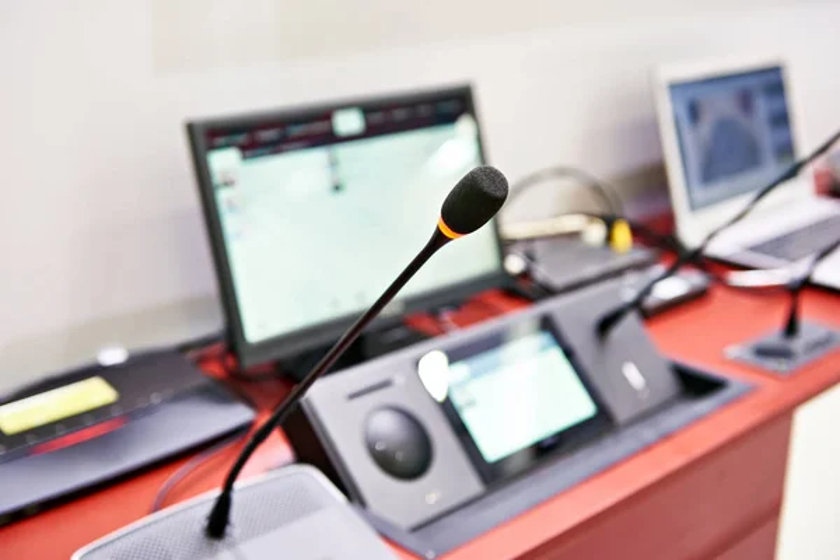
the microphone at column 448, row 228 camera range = 97 cm
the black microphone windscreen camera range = 95 cm
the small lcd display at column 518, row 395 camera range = 141 cm
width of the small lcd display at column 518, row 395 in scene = 15 cm
